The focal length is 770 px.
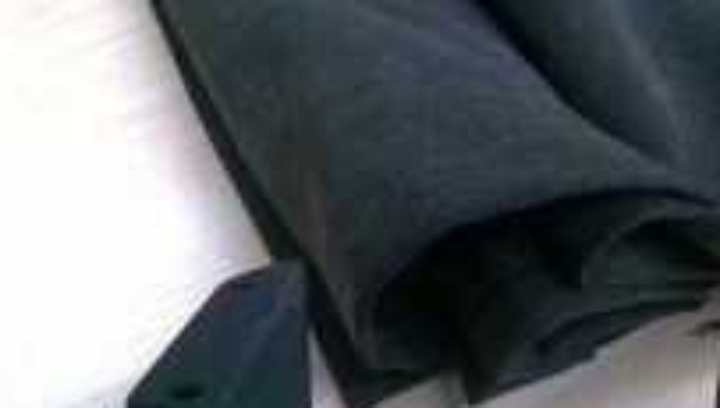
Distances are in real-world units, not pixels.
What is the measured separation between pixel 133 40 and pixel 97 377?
0.074 m

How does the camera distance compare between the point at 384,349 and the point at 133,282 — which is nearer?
the point at 384,349

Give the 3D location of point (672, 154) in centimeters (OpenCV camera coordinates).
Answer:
(4.2, -0.7, 9.9)

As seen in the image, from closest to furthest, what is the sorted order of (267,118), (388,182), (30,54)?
(388,182), (267,118), (30,54)

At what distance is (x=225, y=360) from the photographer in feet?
0.253

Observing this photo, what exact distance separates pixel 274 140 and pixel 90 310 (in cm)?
4.8

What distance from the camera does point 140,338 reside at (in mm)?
135

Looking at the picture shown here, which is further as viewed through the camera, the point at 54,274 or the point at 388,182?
the point at 54,274

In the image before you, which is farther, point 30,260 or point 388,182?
point 30,260

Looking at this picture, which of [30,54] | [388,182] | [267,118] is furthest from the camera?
[30,54]

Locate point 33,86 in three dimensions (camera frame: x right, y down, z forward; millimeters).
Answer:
(-62, -22, 160)

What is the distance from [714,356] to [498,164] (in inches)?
3.48

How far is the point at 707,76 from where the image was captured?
0.124m

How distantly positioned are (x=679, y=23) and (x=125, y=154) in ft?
0.345

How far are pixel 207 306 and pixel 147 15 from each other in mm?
104

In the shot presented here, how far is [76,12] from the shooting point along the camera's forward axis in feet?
0.567

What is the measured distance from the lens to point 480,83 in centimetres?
9.9

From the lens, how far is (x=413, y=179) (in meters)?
0.090

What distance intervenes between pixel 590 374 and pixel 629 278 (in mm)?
48

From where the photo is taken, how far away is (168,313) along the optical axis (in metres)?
0.138

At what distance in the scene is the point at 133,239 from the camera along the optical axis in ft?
0.476

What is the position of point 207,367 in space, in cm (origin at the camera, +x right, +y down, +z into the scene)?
(-1.5, 1.6, 7.6)

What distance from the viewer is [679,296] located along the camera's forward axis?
107mm
